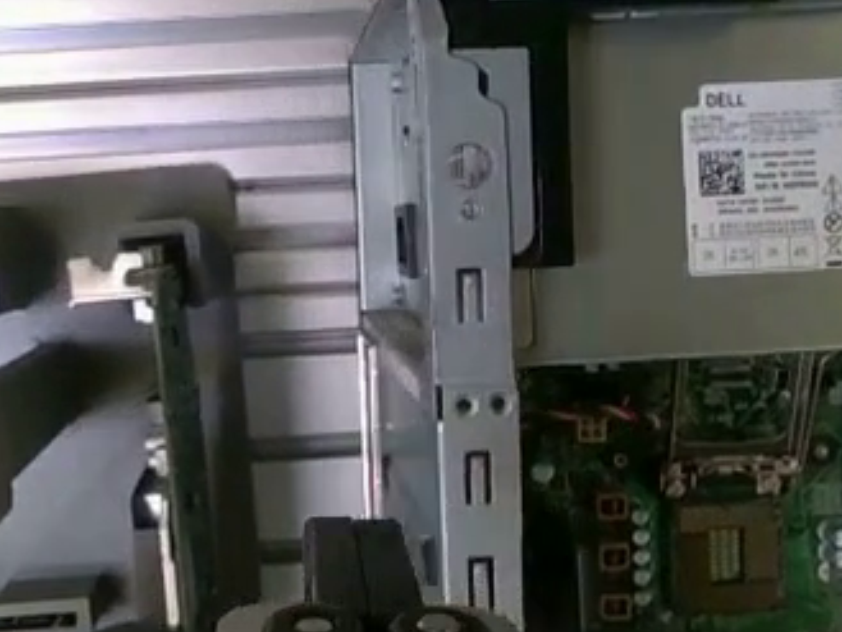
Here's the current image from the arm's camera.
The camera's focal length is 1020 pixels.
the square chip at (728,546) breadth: 4.0 centimetres.
